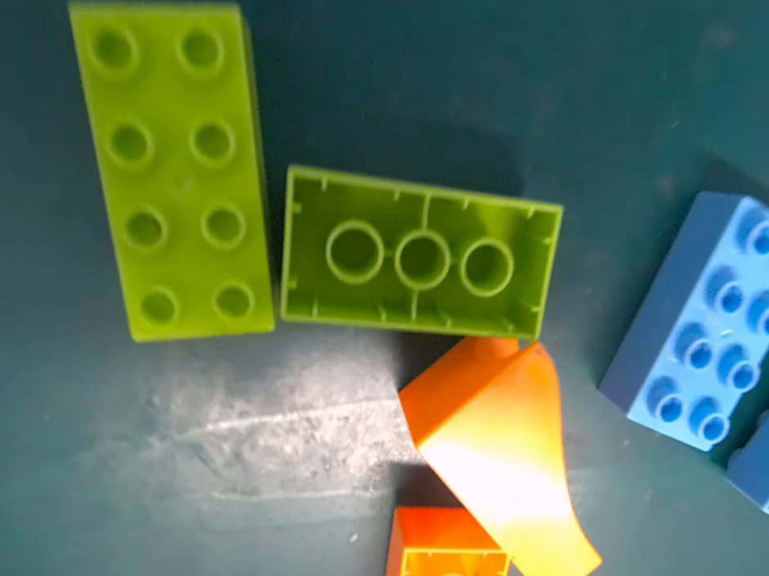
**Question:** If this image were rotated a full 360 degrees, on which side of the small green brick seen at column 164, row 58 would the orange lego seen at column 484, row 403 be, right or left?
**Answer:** right

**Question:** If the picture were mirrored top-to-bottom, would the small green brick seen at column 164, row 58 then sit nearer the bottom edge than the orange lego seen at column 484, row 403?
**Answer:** yes

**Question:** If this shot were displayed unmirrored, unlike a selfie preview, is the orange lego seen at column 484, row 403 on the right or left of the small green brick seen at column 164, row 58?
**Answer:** right

